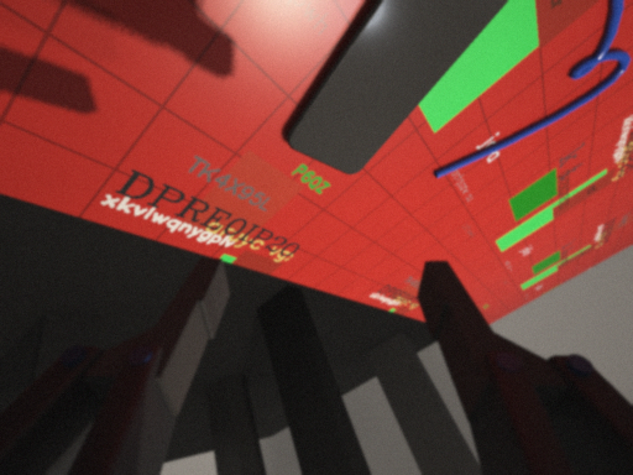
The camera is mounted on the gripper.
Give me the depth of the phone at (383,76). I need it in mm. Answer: It's roughly 183mm from the lens.
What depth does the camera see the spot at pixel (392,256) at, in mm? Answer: About 380mm from the camera.
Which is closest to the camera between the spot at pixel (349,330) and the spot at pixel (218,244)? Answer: The spot at pixel (218,244) sits closer.
